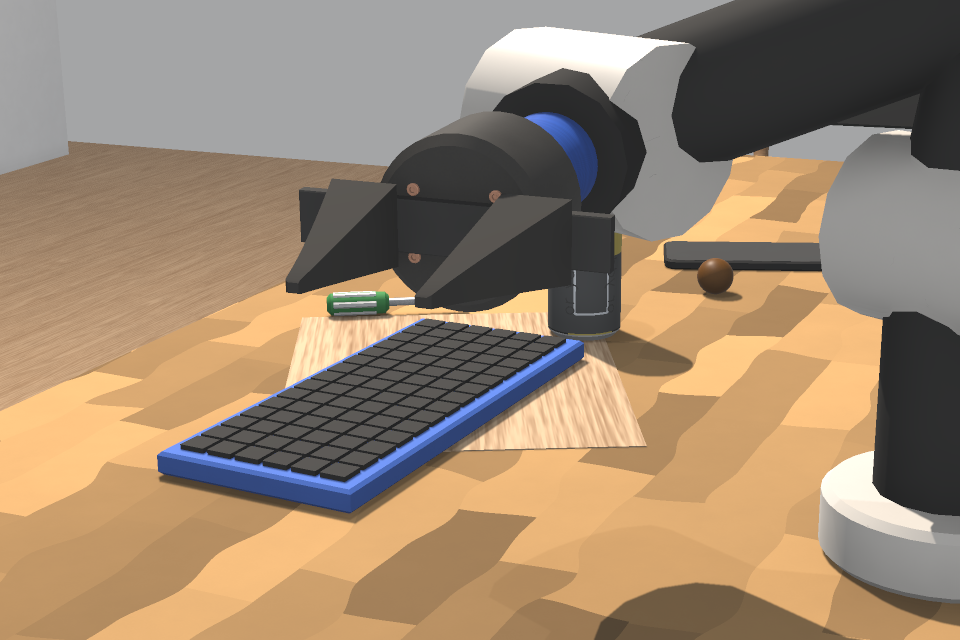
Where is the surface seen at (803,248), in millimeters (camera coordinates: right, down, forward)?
(279, -62, 1368)

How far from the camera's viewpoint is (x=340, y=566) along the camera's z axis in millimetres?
787

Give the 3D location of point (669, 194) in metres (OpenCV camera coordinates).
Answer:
(0.089, -0.059, 0.743)

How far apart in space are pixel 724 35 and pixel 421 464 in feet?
1.03

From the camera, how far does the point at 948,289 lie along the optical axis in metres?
0.71

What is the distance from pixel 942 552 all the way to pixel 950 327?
0.342 feet

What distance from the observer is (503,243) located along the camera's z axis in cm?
55.4

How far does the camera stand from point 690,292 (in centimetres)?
126.7

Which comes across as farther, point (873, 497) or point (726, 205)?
point (726, 205)

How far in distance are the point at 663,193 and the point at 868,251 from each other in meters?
0.10

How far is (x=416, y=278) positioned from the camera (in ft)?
2.04

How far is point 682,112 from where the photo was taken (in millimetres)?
732

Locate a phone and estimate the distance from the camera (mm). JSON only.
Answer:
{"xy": [744, 255], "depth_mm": 1346}

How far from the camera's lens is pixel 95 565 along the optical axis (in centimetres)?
79.1

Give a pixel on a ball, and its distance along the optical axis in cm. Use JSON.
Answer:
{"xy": [715, 276], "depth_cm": 124.4}

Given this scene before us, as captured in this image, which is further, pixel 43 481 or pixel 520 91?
pixel 43 481

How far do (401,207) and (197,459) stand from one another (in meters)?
0.33

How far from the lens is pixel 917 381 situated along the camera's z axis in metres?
0.74

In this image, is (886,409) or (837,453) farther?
(837,453)
